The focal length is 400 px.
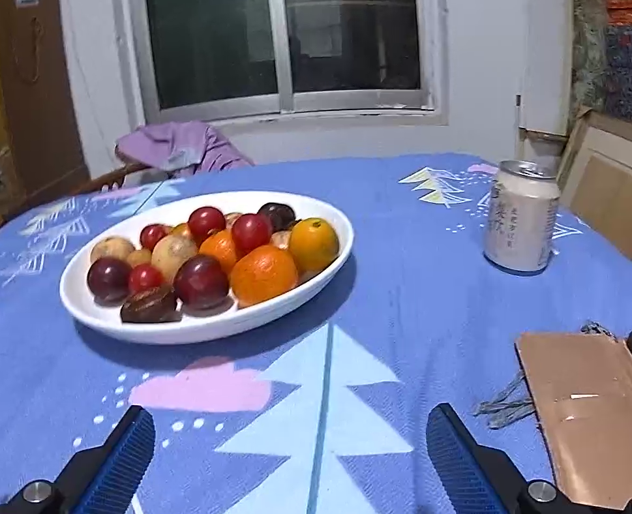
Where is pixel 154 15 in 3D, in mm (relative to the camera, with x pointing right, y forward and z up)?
(-609, 1288, 973)

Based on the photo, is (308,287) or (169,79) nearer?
(308,287)

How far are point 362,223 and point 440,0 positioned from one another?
123.2 cm

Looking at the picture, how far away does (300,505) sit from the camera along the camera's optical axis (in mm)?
156

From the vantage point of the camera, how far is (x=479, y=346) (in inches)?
9.70

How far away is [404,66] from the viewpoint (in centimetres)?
138.6

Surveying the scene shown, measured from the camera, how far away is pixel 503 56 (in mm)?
1220

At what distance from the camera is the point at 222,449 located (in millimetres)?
186

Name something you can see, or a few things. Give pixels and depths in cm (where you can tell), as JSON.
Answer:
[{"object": "drink can", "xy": [522, 217], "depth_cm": 30.4}, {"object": "white oval plate", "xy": [81, 308]}]

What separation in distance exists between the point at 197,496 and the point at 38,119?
1.380 m

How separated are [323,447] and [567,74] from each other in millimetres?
1602

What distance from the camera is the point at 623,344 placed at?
224 mm

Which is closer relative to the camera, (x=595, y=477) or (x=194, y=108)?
(x=595, y=477)

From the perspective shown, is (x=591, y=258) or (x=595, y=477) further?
(x=591, y=258)

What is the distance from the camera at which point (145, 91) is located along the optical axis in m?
1.393

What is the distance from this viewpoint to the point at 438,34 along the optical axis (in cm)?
126.2

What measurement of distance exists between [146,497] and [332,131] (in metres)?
1.360

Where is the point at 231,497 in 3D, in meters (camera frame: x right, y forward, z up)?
(-0.039, 0.160, -0.111)
